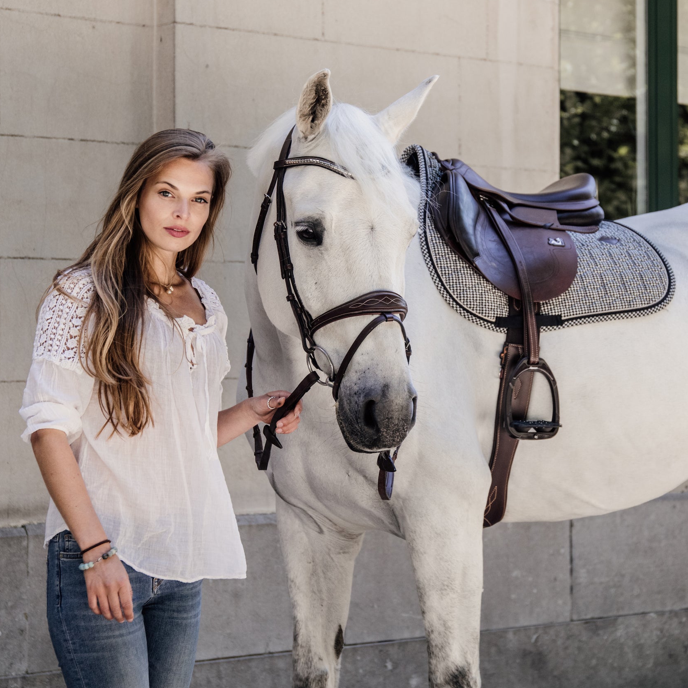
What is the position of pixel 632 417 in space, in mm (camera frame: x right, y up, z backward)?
(802, -204, -2529)

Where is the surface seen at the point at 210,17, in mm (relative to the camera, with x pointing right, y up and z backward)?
(-489, 1195, -3352)

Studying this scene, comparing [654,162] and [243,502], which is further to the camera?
[654,162]

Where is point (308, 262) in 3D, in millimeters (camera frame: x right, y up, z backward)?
(-72, 166, -1872)

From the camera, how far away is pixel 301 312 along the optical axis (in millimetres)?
1898

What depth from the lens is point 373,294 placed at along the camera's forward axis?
1768 mm

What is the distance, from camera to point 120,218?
5.72 ft

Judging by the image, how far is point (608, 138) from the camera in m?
4.46

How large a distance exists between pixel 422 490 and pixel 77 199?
71.3 inches

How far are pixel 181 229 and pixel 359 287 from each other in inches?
14.3

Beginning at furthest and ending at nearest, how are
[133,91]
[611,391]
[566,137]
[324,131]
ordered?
[566,137] → [133,91] → [611,391] → [324,131]

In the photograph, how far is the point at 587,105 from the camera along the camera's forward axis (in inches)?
175

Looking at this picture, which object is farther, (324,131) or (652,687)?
(652,687)

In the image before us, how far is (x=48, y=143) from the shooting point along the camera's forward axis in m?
3.26

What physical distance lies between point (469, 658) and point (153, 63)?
2393 mm

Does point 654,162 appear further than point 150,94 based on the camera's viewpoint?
Yes

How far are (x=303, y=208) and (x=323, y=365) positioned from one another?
32 cm

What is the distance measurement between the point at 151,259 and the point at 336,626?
118 cm

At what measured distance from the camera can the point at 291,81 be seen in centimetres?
350

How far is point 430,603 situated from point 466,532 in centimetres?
19

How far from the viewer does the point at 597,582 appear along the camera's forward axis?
3.84 metres

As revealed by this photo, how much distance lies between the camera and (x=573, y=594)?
381 centimetres

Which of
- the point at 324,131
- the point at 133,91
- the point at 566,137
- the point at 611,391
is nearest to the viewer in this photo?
the point at 324,131
